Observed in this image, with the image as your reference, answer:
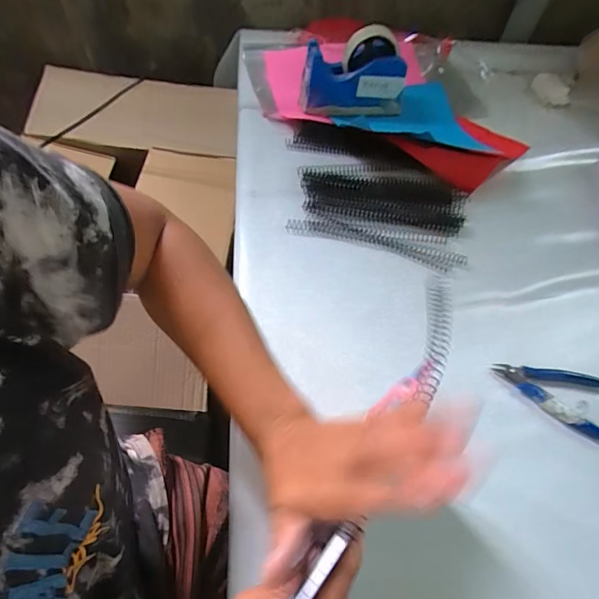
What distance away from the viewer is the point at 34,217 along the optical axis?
220 millimetres

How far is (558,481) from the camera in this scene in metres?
0.381

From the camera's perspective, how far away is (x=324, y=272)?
521 mm

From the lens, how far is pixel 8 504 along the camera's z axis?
0.185m

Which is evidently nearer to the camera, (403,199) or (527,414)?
(527,414)

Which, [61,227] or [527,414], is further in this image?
[527,414]

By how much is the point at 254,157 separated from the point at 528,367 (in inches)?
18.82

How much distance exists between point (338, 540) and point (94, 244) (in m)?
0.225

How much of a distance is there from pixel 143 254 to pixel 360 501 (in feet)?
0.802

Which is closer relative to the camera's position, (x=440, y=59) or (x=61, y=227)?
(x=61, y=227)

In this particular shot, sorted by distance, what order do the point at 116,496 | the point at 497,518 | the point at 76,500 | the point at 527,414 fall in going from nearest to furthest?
the point at 76,500 < the point at 116,496 < the point at 497,518 < the point at 527,414

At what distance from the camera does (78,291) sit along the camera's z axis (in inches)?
10.18

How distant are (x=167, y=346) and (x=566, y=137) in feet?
2.454

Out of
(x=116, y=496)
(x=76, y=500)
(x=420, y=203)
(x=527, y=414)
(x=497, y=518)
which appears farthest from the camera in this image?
(x=420, y=203)

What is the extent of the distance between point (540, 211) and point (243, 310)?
49.6 centimetres

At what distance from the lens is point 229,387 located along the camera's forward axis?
0.972 feet

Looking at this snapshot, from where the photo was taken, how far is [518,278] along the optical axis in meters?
0.543

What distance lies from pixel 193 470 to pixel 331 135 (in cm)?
52.6

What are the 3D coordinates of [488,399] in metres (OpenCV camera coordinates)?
(0.200, 0.107, 0.430)

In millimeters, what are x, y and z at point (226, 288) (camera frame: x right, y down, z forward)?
(-60, -7, 339)

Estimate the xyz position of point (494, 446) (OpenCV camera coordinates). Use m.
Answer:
(0.191, 0.146, 0.395)

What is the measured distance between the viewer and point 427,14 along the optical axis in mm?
1231

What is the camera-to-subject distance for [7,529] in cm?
18.4
